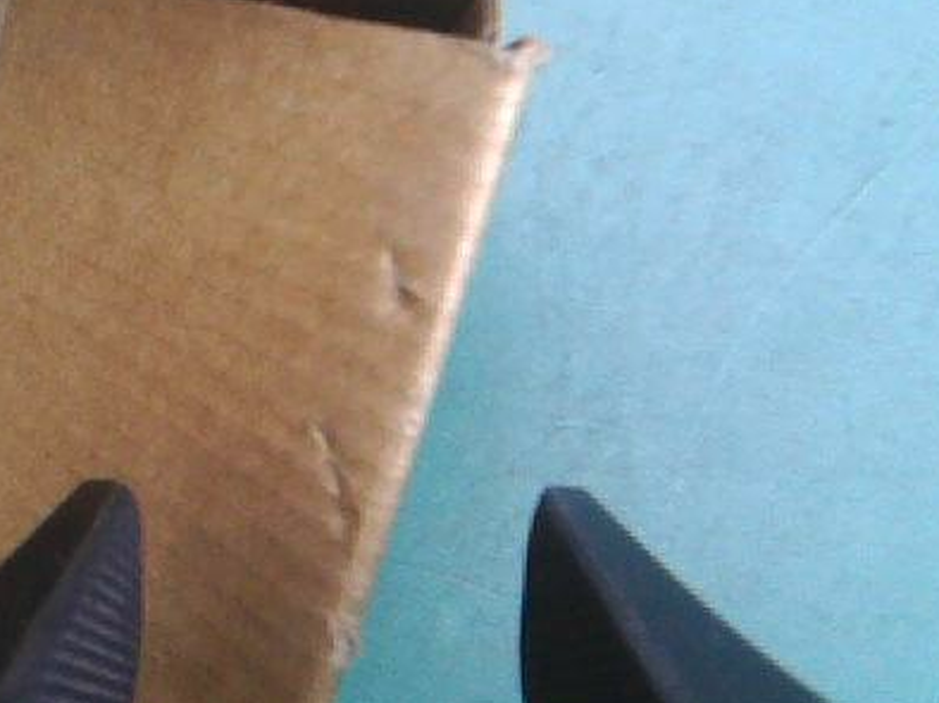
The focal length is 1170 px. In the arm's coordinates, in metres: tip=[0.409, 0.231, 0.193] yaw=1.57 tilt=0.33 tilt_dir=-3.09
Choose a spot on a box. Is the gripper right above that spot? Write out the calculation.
Box: pixel (244, 110)
Spot straight below the gripper: (332, 568)
Error right in the picture ≈ -0.012 m
Error up in the picture ≈ 0.050 m
Picture right, in the arm's axes = (cos(yaw), sin(yaw)) = (cos(1.57), sin(1.57)) = (0.001, 1.000)
Picture up, in the arm's axes = (-sin(yaw), cos(yaw)) = (-1.000, 0.001)
Move = error right × picture right + error up × picture up = -0.012 × (0.001, 1.000) + 0.050 × (-1.000, 0.001) = (-0.050, -0.012) m
New position = tip + move = (0.409, 0.231) + (-0.050, -0.012) = (0.359, 0.219) m
Length of the move = √((-0.050)² + (-0.012)²) = 0.051 m
Lined up (within 0.02 m)? 0.051 ≥ 0.02, so no
